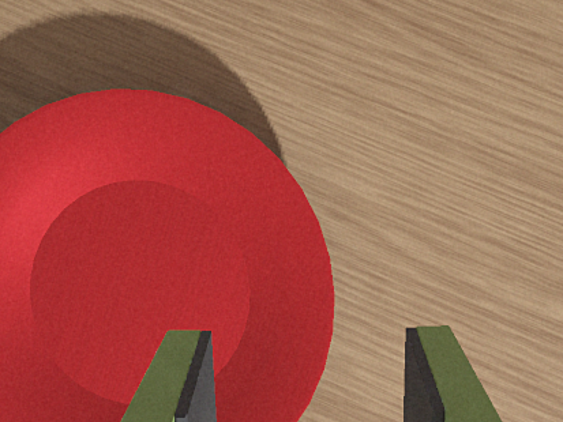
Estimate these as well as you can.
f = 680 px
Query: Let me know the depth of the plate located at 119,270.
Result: About 13.2 inches from the camera.
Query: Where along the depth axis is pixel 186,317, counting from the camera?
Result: Roughly 13.1 inches.
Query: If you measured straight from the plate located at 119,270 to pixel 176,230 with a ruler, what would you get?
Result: ~1.4 inches
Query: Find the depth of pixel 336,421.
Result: That's 13.0 inches.
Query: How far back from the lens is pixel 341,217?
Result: About 12.7 inches from the camera.
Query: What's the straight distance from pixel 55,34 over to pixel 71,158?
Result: About 2.5 inches apart.
